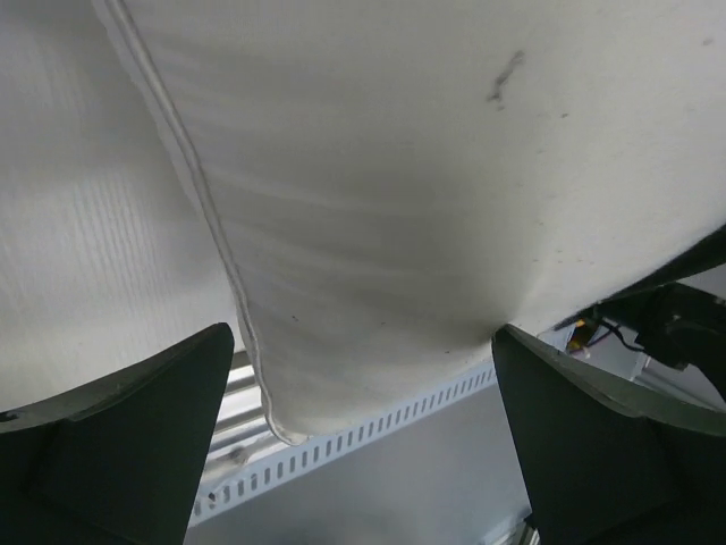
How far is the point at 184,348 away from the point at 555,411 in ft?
0.306

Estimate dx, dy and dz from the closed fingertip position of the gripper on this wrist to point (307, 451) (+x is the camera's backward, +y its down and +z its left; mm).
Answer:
(-229, 125, 42)

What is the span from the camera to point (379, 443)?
1.414 feet

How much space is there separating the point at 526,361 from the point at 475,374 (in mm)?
369

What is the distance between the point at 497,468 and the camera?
632 mm

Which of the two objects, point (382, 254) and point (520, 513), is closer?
point (382, 254)

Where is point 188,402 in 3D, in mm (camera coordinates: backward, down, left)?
(-114, 30, 44)

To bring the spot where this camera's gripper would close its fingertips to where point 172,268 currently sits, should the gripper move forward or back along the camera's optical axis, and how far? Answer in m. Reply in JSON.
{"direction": "forward", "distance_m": 0.102}

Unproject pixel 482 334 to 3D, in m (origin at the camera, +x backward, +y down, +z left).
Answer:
(-0.148, 0.017, -0.041)

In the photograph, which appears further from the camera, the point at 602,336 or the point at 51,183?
the point at 602,336

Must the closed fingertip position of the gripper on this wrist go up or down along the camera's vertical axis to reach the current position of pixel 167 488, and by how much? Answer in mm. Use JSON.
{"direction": "down", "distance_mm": 30}

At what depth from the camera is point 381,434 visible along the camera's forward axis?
424 millimetres

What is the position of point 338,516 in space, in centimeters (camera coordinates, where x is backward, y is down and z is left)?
(-45.4, 23.7, 2.1)

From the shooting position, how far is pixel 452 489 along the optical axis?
0.576 metres

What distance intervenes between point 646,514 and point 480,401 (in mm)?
460

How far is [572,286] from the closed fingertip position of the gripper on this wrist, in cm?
7.7

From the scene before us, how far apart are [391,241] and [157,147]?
0.155 metres

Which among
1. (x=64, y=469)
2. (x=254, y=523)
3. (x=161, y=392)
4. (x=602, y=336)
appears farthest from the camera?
(x=602, y=336)

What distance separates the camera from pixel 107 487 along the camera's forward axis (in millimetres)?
79

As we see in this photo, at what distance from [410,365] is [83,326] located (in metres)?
0.187

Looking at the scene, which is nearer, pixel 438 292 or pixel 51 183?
pixel 438 292

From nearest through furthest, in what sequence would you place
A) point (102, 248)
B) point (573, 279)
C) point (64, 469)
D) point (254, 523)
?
point (64, 469) → point (573, 279) → point (102, 248) → point (254, 523)

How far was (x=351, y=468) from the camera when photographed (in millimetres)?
428

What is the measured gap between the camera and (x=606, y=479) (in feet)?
0.257

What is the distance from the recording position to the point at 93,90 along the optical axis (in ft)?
0.641

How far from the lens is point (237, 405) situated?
314 mm

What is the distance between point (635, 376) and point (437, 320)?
86.6cm
